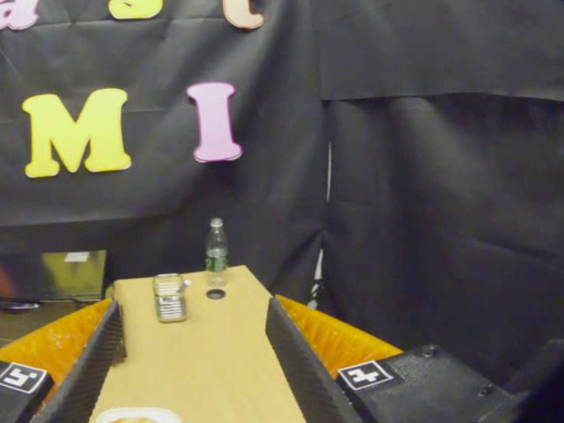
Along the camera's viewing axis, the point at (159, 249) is 90.3 centimetres out.
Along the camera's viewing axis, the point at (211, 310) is 68.3 centimetres out.
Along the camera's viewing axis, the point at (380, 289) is 99.2 centimetres out.
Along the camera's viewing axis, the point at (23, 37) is 48.7 centimetres out.
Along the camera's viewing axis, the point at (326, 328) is 12.0 centimetres out.
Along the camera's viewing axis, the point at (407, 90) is 80.7 centimetres out.
